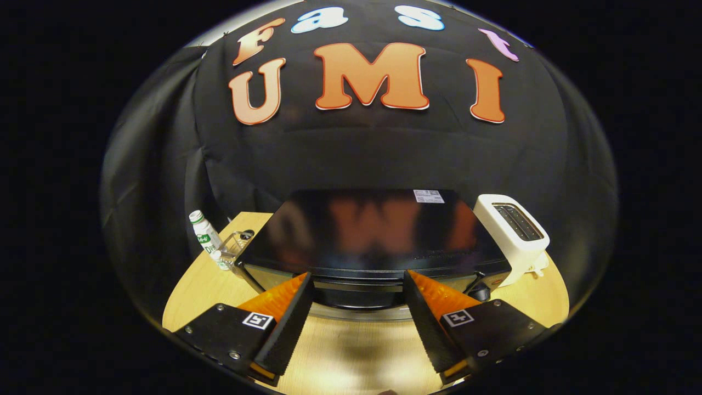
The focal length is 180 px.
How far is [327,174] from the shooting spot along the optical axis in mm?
641

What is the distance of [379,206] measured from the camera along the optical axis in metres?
0.258

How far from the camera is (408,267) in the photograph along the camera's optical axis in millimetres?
154

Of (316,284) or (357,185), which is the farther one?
(357,185)

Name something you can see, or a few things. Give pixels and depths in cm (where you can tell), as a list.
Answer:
- wooden table (351, 351)
- green cap (197, 219)
- black toaster oven (373, 230): 20.8 cm
- white slot toaster (513, 235)
- clear glass (236, 243)

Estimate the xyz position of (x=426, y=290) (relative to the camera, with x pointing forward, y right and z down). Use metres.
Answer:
(0.105, 0.049, 0.068)

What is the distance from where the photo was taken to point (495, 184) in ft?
1.772

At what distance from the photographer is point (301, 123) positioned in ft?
1.772

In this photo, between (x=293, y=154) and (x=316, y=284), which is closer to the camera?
(x=316, y=284)

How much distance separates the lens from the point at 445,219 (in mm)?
219

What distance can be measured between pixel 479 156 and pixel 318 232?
1.974 feet

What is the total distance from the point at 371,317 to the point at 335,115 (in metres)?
0.606

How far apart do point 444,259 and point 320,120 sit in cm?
56.8

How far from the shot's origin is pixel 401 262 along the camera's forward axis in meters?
0.161

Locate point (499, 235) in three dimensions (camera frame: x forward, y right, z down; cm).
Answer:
(25.9, 27.4, 6.7)

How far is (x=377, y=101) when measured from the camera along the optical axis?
1.516 feet

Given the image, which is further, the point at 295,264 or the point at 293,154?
the point at 293,154

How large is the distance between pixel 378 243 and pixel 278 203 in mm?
695
